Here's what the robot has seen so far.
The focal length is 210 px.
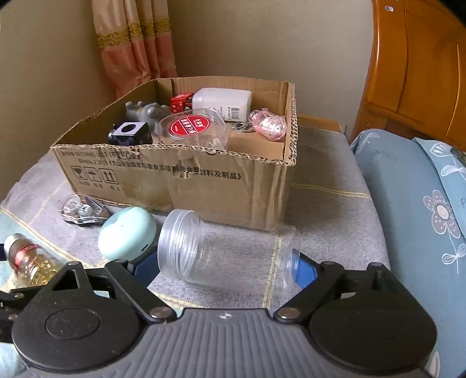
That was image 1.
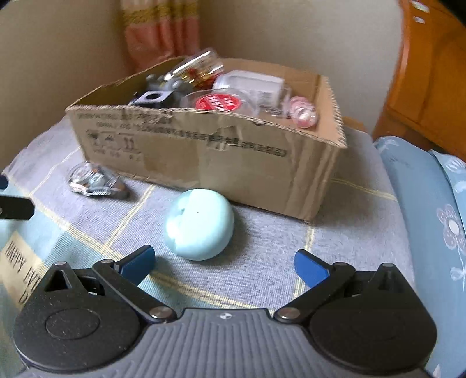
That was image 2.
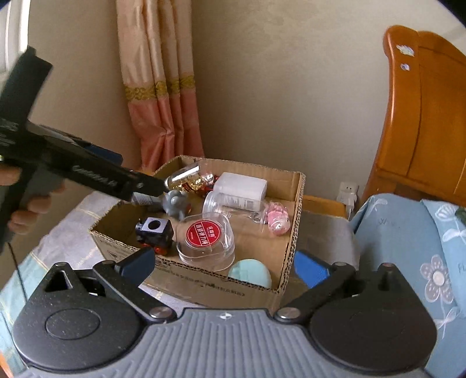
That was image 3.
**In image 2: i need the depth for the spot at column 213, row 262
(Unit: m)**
0.150 m.

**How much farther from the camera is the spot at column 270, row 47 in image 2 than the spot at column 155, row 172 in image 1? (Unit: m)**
0.509 m.

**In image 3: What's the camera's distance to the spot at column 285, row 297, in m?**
0.255 m.

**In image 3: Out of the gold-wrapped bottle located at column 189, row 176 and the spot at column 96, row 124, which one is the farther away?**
The spot at column 96, row 124.

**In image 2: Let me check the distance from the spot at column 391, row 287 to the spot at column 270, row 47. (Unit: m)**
0.881 m.

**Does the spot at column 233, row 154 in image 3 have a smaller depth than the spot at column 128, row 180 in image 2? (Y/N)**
N.

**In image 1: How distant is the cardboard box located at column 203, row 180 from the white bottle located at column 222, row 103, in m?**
0.185 m.

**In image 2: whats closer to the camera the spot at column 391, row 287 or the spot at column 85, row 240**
The spot at column 391, row 287.

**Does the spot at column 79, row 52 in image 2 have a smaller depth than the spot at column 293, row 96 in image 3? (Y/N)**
Y.

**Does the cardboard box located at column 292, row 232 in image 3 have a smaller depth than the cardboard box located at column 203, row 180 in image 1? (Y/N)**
N.

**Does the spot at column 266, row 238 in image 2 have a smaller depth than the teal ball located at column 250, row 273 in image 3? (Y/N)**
Y.

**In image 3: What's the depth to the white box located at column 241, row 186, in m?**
0.372 m.

